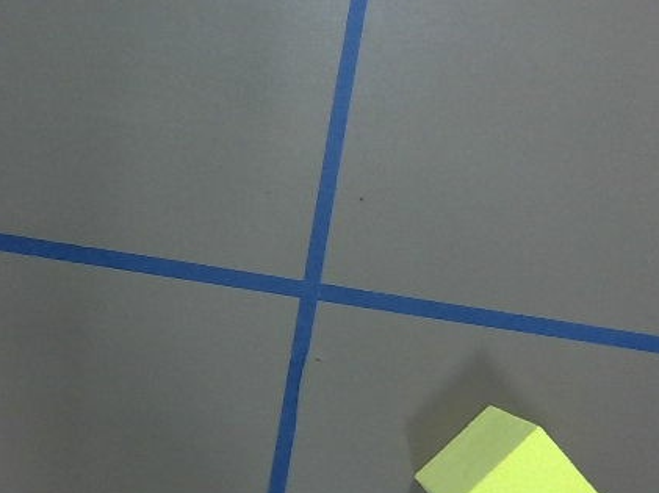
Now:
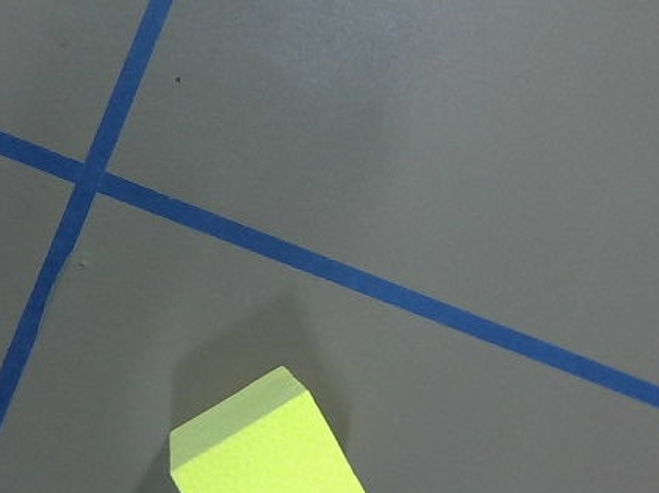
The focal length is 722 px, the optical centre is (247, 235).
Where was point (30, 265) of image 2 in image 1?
[280, 367]
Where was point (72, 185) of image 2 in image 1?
[298, 299]
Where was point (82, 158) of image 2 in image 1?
[300, 277]
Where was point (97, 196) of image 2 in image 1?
[319, 303]
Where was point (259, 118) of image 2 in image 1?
[428, 214]
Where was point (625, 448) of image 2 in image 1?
out of view
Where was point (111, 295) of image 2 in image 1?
[346, 377]
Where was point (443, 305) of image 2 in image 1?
[604, 330]
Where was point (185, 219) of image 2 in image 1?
[389, 306]
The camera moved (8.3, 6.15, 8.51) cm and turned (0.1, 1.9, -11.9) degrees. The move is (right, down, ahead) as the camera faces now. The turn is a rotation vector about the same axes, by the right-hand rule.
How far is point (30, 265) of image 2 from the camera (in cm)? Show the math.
Match in image 1: (280, 367)
Lens distortion: small
With the camera's turn undone = (280, 367) rotated by (-0.1, -1.9, 11.9) degrees = (228, 370)
Disparity in x = 228 - 30 = 198 px
Pixels from centre = 228 - 247 = -19 px
Depth = (focal length × move right - pixels from centre × move ahead) / disparity = (722 × 8.3 - (-19) × 8.51) / 198 = (5992.6 - (-161.69)) / 198 = 6154.29 / 198 = 31.1 cm
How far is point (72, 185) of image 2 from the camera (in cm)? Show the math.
Match in image 1: (298, 299)
Lens distortion: small
With the camera's turn undone = (298, 299) rotated by (-0.1, -1.9, 11.9) degrees = (260, 307)
Disparity in x = 260 - 72 = 188 px
Pixels from centre = 260 - 247 = 13 px
Depth = (focal length × move right - pixels from centre × move ahead) / disparity = (722 × 8.3 - 13 × 8.51) / 188 = (5992.6 - 110.63) / 188 = 5881.97 / 188 = 31.3 cm
